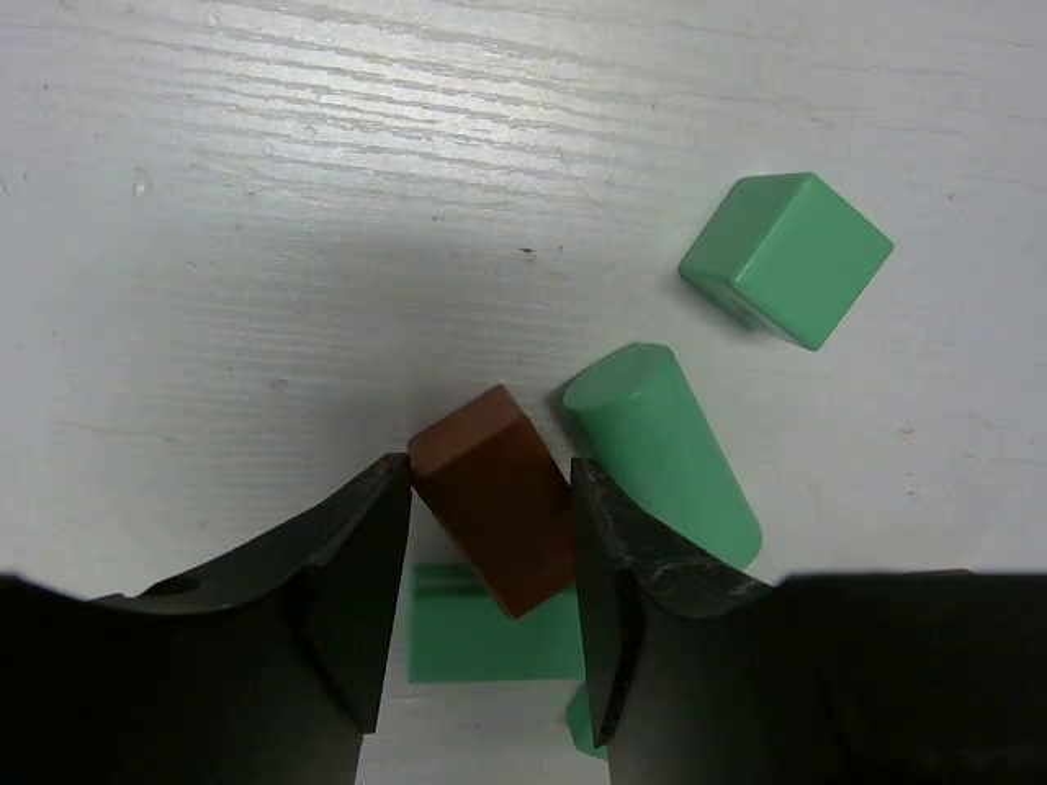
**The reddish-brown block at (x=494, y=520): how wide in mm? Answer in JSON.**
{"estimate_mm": 29}

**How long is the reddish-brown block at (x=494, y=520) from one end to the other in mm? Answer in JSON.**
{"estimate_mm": 51}

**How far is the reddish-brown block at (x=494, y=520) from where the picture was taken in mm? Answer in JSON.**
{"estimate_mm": 147}

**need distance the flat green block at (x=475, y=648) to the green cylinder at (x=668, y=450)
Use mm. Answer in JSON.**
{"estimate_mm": 75}

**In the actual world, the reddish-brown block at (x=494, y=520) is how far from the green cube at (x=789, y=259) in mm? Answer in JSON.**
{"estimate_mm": 88}

